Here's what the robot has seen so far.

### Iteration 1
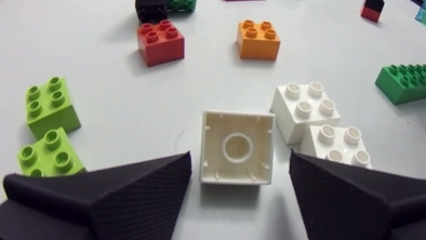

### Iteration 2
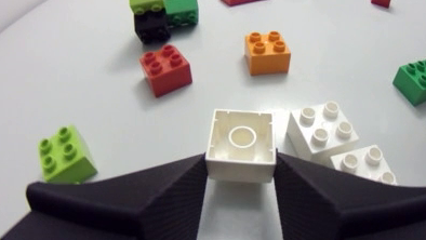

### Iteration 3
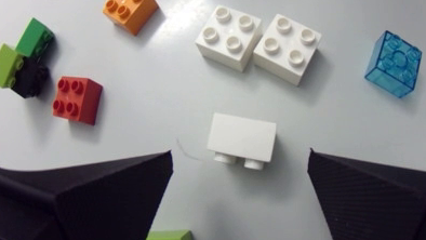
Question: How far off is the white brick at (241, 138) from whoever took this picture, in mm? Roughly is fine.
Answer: 117 millimetres

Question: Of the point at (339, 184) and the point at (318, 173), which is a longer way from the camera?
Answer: the point at (318, 173)

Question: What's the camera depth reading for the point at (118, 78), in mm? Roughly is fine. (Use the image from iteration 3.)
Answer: 174 millimetres

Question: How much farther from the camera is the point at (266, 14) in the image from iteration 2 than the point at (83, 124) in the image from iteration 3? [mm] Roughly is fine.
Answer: 88 millimetres

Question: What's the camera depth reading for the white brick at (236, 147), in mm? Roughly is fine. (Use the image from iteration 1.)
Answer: 107 millimetres

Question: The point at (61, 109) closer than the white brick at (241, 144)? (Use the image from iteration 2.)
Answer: no

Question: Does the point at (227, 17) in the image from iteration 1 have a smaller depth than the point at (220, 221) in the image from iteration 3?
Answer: no

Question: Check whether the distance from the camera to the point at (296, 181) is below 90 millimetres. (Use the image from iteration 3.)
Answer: no

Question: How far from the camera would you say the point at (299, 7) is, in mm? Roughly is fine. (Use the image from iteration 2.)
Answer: 270 millimetres

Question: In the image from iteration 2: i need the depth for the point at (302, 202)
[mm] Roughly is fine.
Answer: 62 millimetres

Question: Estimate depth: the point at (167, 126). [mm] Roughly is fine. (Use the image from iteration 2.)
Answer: 162 millimetres

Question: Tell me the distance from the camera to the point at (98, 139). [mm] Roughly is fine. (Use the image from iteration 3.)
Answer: 168 millimetres

